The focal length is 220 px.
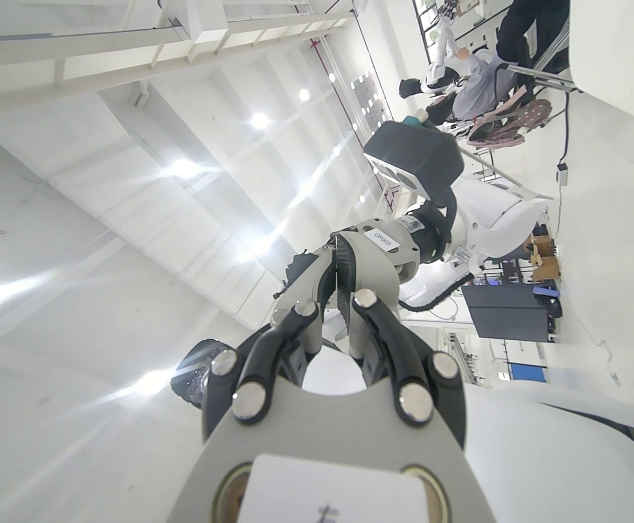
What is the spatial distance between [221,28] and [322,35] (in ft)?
11.954

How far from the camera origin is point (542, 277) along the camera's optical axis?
12.293 ft

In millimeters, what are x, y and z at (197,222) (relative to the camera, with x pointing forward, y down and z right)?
(4527, -463, -2858)

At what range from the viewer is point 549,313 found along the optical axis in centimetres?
395.1

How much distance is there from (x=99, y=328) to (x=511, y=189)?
5.500m

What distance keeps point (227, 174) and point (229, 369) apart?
18.466 feet

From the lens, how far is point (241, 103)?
507.6 cm

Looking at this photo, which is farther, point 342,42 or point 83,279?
point 342,42

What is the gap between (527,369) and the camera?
18.303ft

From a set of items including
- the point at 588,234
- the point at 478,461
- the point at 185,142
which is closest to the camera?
the point at 478,461

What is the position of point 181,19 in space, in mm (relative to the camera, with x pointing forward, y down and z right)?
(3859, -3954, -2721)

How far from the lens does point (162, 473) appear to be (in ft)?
12.608

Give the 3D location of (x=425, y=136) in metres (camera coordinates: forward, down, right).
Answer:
(0.145, -0.071, 0.059)

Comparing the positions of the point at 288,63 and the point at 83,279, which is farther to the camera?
the point at 288,63

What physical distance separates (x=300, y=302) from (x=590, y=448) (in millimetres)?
340

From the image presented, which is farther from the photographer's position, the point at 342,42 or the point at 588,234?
the point at 342,42

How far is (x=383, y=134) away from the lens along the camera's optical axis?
16.8cm

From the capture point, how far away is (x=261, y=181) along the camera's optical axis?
17.539 feet

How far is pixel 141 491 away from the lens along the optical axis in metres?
3.624

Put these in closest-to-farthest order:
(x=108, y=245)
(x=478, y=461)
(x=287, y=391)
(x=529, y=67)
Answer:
1. (x=287, y=391)
2. (x=478, y=461)
3. (x=529, y=67)
4. (x=108, y=245)

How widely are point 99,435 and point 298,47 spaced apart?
9.486m

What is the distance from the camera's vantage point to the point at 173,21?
393.3cm

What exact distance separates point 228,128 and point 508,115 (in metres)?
5.204
